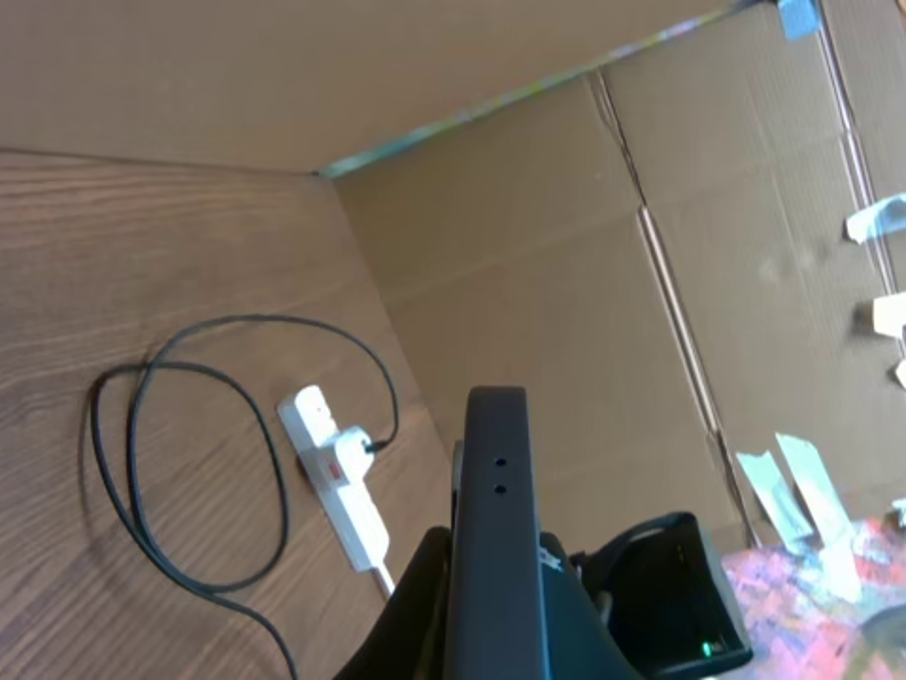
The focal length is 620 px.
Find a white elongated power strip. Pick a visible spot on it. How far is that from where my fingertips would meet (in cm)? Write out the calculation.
Where the fingertips would meet: pixel (495, 558), depth ≈ 9.5 cm
White elongated power strip: pixel (335, 456), depth ≈ 62.0 cm
Ahead = object depth − fingertip depth = 62.0 − 9.5 = 52.5 cm
Right of the fingertips ≈ -16.8 cm
Down from the fingertips ≈ 8.3 cm
Distance = √(ahead² + right² + down²) = √(52.5² + (-16.8)² + 8.3²) = 55.7 cm
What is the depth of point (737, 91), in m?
0.865
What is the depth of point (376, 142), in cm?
87.4
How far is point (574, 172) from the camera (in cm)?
92.0
